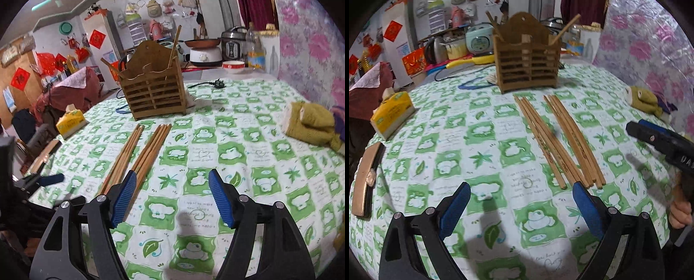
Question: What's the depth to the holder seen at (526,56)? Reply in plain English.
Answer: I'd estimate 23.2 cm.

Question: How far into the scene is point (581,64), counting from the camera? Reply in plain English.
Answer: The depth is 50.7 cm.

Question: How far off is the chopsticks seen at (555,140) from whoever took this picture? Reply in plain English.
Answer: Looks like 18.4 cm.

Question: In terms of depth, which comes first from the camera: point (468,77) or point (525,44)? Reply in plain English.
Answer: It looks like point (525,44) is nearer.

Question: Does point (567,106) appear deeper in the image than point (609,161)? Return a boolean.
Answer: true

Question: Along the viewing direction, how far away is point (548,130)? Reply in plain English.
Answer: 19.7 cm or so.

